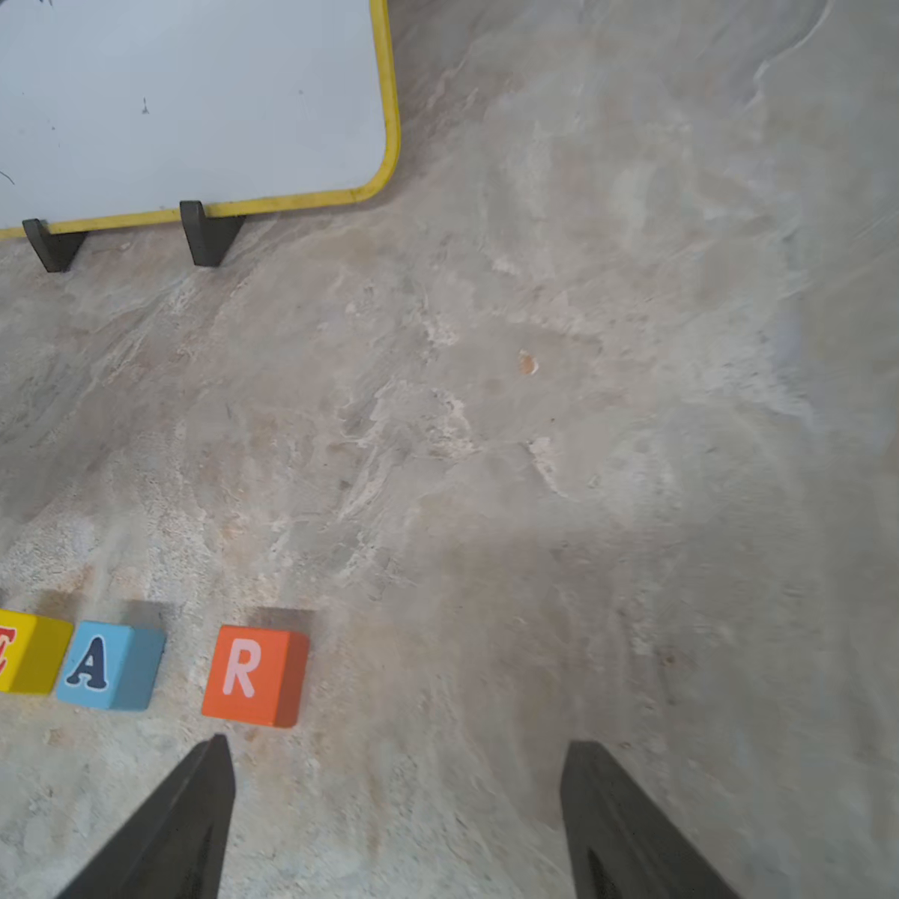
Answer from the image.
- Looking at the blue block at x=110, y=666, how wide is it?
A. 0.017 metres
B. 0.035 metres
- B. 0.035 metres
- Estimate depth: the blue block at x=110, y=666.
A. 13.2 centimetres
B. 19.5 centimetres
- B. 19.5 centimetres
